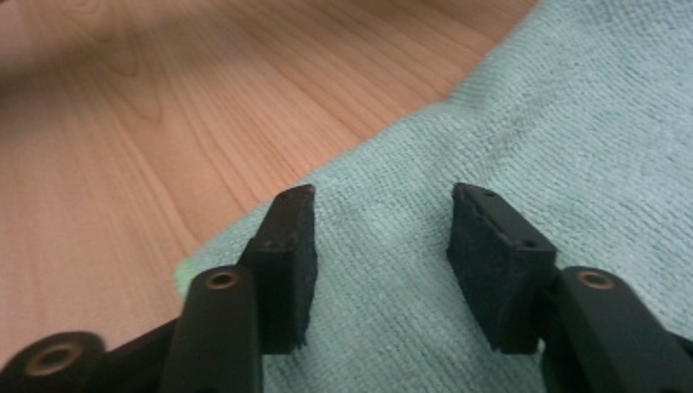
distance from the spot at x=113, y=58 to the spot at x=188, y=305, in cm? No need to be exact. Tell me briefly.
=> Roughly 18 cm in a straight line.
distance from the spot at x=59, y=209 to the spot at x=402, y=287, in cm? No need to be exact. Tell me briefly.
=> Roughly 13 cm in a straight line.
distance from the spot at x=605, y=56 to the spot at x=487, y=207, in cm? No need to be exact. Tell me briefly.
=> Roughly 9 cm in a straight line.
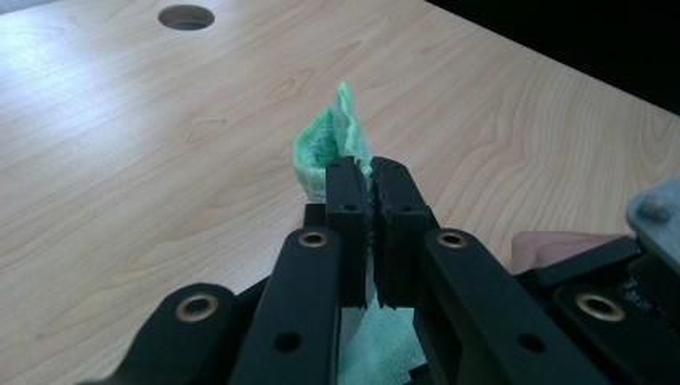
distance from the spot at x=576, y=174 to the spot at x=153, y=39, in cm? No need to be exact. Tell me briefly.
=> Roughly 36 cm in a straight line.
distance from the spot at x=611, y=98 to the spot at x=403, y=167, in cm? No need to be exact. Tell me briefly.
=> Roughly 36 cm in a straight line.
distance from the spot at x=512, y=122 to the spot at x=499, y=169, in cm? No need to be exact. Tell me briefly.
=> Roughly 6 cm in a straight line.
